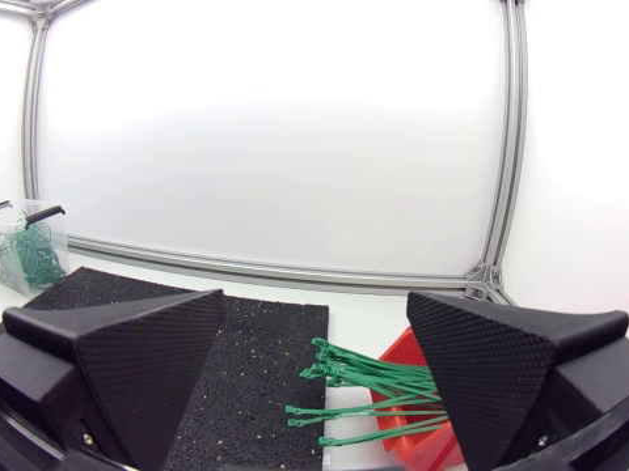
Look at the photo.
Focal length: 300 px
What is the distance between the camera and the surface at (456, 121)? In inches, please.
Its depth is about 21.4 in.
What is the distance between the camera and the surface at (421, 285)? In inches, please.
Its depth is about 24.4 in.
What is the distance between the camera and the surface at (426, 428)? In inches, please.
Its depth is about 9.1 in.
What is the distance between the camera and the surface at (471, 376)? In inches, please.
Its depth is about 2.5 in.
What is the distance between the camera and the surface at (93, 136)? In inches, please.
Its depth is about 23.6 in.
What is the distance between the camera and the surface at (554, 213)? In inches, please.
Its depth is about 15.9 in.
